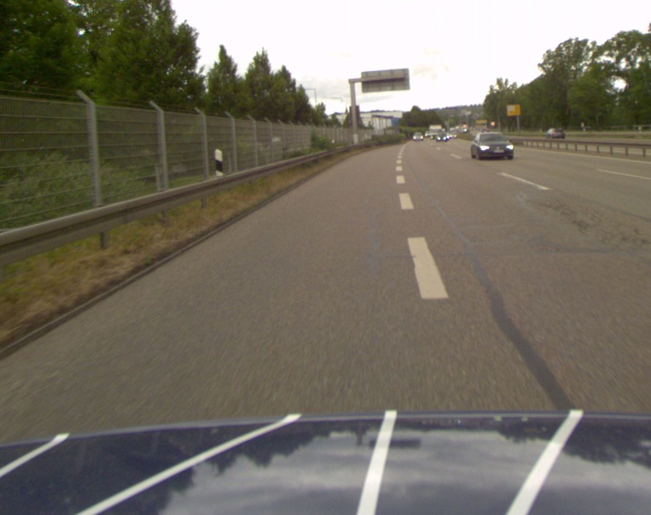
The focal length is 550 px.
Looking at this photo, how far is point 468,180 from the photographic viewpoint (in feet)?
54.1

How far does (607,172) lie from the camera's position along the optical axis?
16.8 m

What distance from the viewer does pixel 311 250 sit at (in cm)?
828

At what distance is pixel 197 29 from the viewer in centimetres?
1752

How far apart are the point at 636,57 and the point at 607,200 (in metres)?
74.6

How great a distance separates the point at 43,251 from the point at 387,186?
11.8 meters

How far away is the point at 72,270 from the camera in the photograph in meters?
6.92

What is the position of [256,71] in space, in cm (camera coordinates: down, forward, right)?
(-1114, 3233, -415)

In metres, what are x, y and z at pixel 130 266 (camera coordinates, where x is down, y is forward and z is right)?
(0.05, 7.52, -2.43)

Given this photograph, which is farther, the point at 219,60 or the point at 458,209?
the point at 219,60

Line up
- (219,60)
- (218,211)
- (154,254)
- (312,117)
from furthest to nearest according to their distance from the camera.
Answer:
(312,117) → (219,60) → (218,211) → (154,254)

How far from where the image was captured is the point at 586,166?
19.5 m

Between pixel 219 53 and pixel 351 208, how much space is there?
52.2ft

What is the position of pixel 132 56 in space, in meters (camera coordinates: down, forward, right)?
(-6.05, 16.45, -5.78)

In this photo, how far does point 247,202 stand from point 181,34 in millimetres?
7341

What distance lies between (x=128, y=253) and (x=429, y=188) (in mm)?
9025

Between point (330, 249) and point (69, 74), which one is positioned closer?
point (330, 249)

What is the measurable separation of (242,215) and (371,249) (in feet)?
12.9

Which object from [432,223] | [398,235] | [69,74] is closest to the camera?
[398,235]

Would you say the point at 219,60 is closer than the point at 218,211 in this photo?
No

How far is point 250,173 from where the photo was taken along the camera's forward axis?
50.7 ft

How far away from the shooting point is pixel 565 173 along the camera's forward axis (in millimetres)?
17408

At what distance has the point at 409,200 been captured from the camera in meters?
12.7
